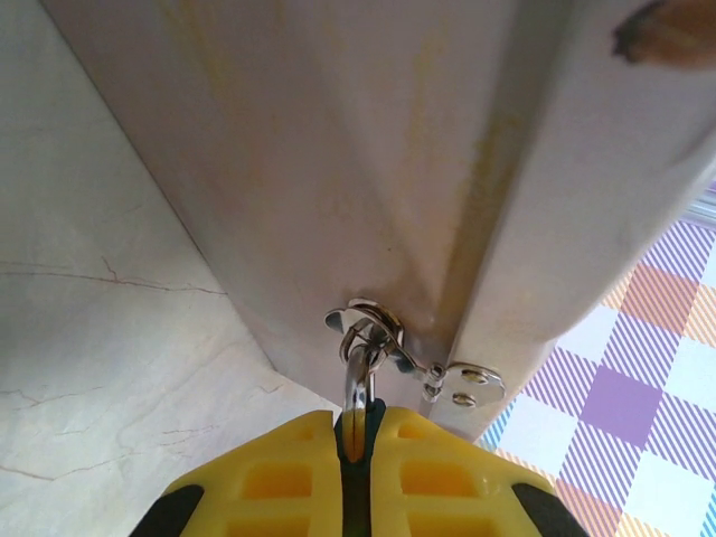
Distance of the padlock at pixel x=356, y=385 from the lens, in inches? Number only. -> 3.3
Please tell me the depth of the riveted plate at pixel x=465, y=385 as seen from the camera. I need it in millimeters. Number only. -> 96
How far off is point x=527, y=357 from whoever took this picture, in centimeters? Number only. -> 7.7
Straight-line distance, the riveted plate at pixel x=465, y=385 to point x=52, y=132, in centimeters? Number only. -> 9.2
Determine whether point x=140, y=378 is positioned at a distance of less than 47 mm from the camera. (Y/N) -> N
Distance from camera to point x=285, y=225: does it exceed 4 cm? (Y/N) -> Y
